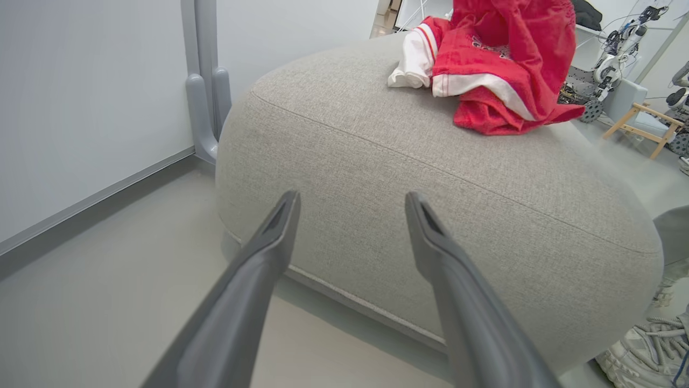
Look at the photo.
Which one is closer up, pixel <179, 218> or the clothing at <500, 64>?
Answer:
It's the clothing at <500, 64>.
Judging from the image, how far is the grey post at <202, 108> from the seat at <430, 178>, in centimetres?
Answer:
Roughly 49.7 centimetres in a straight line.
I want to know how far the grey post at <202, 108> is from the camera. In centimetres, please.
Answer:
53.8 centimetres from the camera.
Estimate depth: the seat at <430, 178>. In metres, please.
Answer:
Estimated at 0.258 metres.
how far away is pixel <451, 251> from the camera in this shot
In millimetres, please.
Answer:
76 millimetres or so.
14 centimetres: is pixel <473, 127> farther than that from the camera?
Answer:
yes
